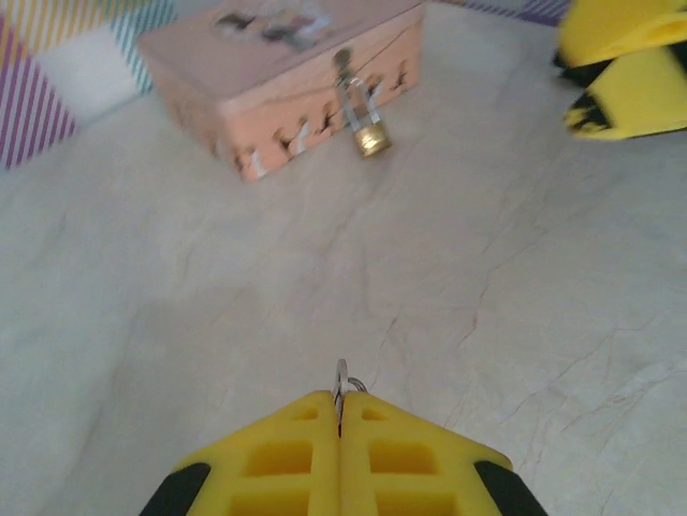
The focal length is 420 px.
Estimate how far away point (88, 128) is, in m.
0.475
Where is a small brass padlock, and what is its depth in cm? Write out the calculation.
Pixel: (368, 128)
Endpoints: (337, 53), (377, 151)
Apparent span = sqrt((377 - 337)^2 + (151 - 53)^2) = 106 px
Real span: about 9.3 cm
Depth = focal length * real span / apparent span = 420 * 9.3 / 106 = 36.8 cm
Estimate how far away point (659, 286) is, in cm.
28.9
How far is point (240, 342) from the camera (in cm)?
28.9
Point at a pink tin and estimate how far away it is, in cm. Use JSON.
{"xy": [244, 75], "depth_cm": 34.9}
